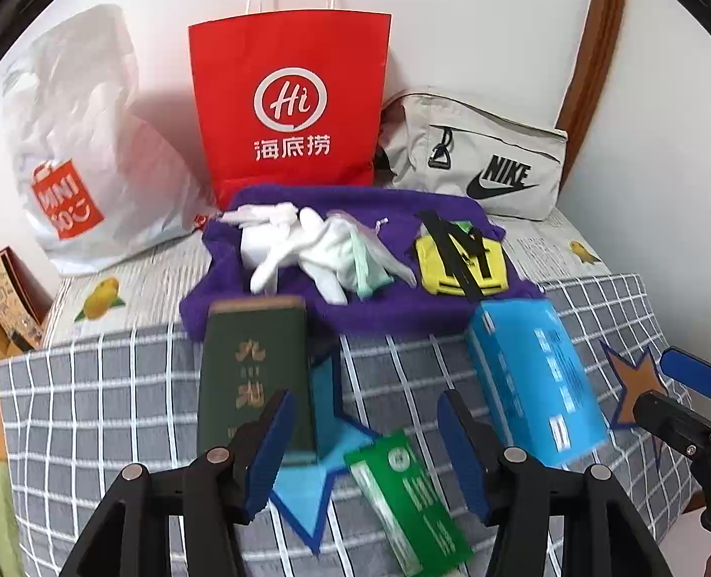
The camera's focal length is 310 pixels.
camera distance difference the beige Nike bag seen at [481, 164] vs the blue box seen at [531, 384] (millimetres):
195
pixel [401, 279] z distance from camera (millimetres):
329
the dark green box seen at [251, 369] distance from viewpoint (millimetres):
192
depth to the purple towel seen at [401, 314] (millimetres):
268
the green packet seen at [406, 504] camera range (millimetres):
186
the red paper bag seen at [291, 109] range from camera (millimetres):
319
